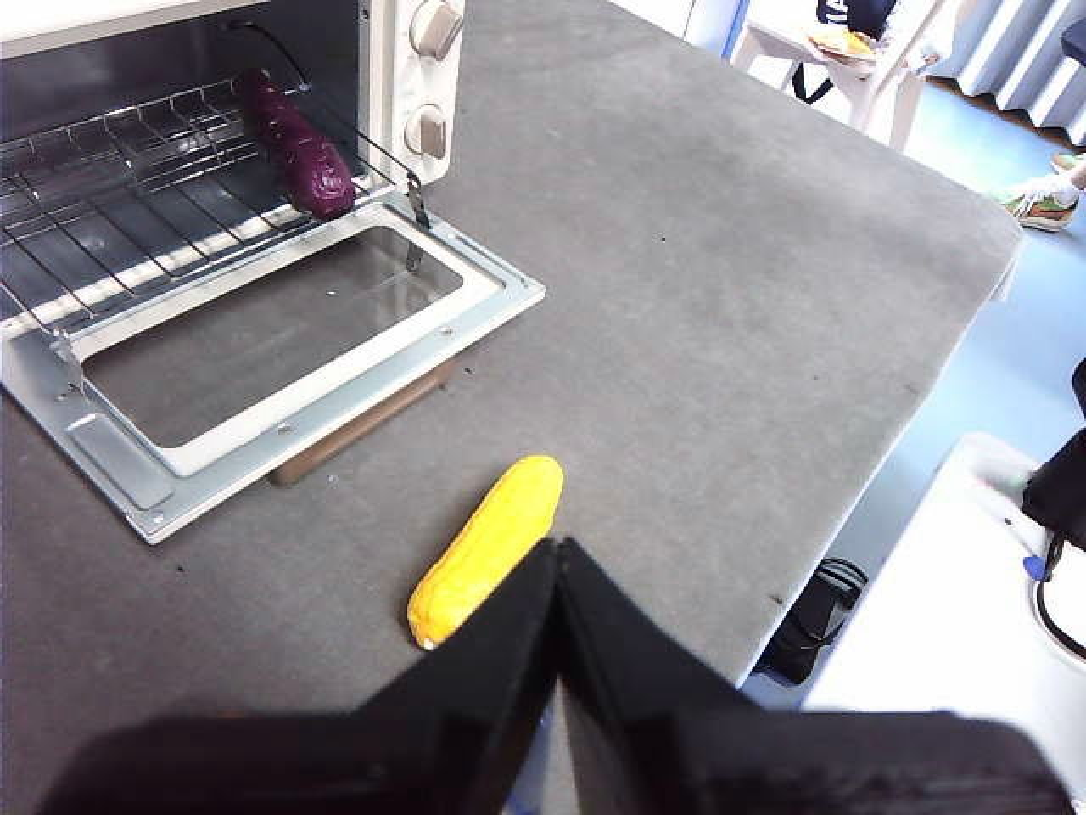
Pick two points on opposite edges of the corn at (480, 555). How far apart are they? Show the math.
Actual span ≈ 12.6 cm
Opposite edges: (413, 634), (559, 464)
Span in pixels = √((559 - 413)² + (634 - 464)²) = 224 px
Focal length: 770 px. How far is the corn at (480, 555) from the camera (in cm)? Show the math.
Distance = focal length × actual span / span in pixels = 770 × 12.6 / 224 = 43.3 cm
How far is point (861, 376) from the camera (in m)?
0.602
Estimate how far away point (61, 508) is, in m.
0.415
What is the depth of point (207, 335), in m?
0.506
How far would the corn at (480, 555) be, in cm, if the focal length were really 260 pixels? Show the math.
Distance = focal length × actual span / span in pixels = 260 × 12.6 / 224 = 14.6 cm
